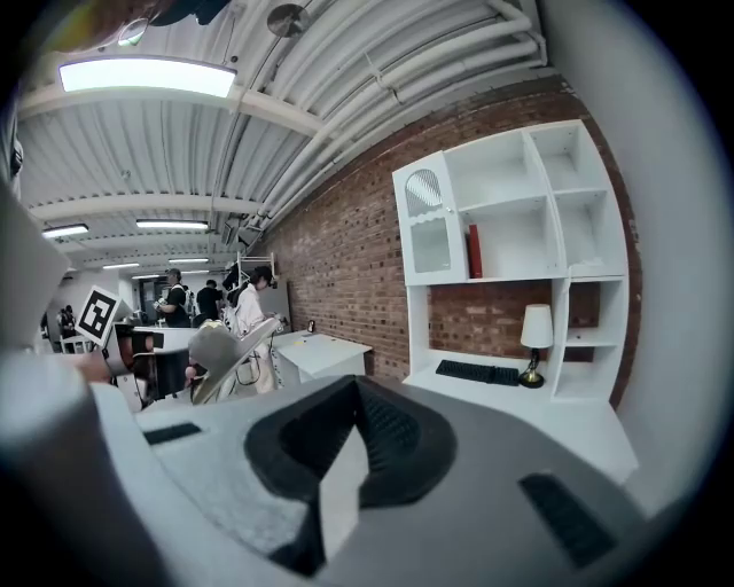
**If I'm looking through this camera, how far away is the surface at 475,342? No need to be exact.**
Approximately 91 cm.

**what is distance of the surface at 322,255 to the camera
No need to be exact.**
Approximately 189 cm.

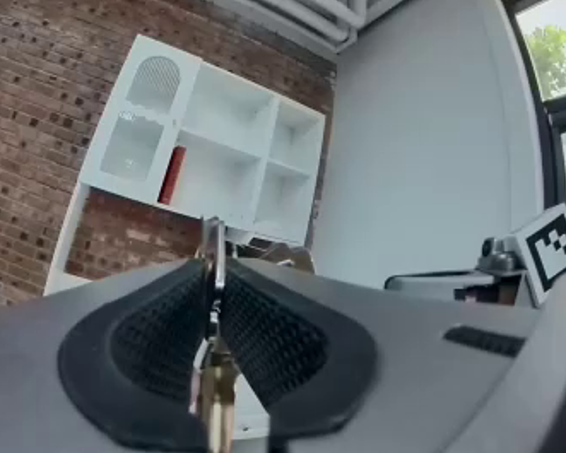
**If I'm looking through this camera, how far away is the surface at 16,115? No need to be exact.**
Approximately 70 cm.

**what is distance of the surface at 250,185 to the camera
No need to be exact.**
Approximately 114 cm.

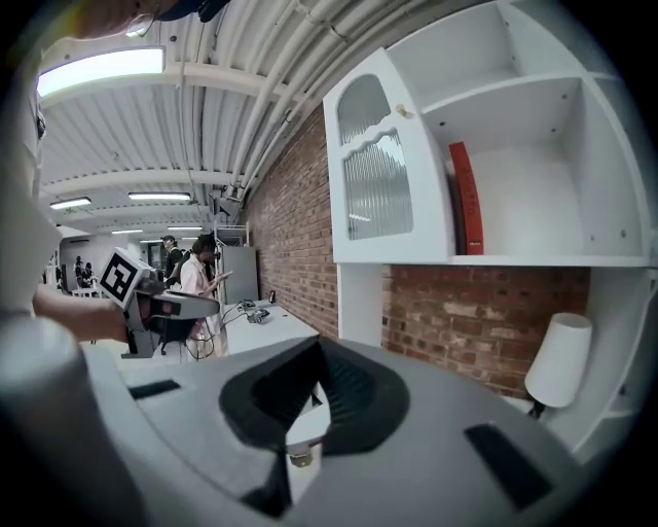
**If I'm looking through this camera, how far away is the surface at 328,226? No need to be exact.**
Approximately 96 cm.

**what is distance of the surface at 219,144 to the camera
No need to be exact.**
Approximately 157 cm.

